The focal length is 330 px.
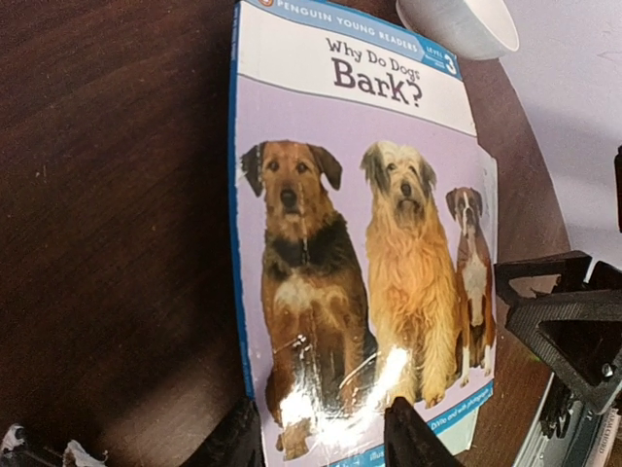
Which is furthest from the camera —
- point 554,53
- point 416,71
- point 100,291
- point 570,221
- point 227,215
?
point 570,221

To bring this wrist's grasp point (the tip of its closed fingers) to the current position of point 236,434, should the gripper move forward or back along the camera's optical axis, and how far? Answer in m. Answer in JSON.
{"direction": "back", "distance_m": 0.021}

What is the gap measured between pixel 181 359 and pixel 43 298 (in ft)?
0.190

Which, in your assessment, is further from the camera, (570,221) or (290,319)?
(570,221)

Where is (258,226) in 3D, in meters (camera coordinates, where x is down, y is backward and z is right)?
(-0.006, -0.109, -0.020)

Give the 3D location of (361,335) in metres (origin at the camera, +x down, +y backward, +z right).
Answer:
(0.036, -0.125, 0.017)

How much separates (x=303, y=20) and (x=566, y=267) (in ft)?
0.697

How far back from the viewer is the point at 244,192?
0.107m

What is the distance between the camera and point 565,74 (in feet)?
1.052

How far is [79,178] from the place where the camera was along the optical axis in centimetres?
9.7

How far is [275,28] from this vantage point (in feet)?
0.393

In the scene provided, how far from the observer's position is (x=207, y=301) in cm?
12.2

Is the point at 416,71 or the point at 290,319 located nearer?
the point at 290,319

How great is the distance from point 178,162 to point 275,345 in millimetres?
80

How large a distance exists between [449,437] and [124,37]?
0.272 m

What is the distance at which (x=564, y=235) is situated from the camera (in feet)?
1.261

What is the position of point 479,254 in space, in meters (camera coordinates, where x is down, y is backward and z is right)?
(0.006, -0.170, 0.091)

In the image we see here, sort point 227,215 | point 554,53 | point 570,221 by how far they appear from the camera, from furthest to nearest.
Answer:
point 570,221
point 554,53
point 227,215

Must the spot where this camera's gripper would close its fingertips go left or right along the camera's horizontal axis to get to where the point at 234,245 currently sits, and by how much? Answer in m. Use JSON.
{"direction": "left", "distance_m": 0.029}

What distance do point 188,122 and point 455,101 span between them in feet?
0.501

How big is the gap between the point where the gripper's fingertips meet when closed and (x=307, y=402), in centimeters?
1.9

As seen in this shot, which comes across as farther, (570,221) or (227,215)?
(570,221)

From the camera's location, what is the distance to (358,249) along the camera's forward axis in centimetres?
12.8

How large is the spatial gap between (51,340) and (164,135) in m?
0.090

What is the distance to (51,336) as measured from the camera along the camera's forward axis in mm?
87

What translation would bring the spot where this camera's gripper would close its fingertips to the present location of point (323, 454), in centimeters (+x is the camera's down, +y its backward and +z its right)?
(3.0, -1.7, 0.1)

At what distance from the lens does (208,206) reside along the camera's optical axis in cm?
12.5
